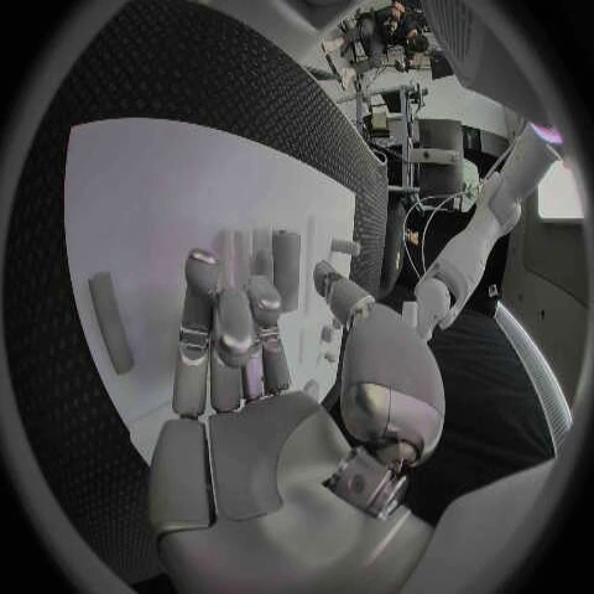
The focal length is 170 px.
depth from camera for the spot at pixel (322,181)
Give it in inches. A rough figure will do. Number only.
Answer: 8
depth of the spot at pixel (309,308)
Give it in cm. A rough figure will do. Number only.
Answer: 25
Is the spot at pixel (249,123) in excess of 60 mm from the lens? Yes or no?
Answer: yes
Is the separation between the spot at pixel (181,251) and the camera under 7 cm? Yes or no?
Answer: no
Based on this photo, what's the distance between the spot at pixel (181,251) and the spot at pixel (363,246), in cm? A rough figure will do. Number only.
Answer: 40
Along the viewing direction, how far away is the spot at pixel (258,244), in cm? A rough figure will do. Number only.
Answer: 15
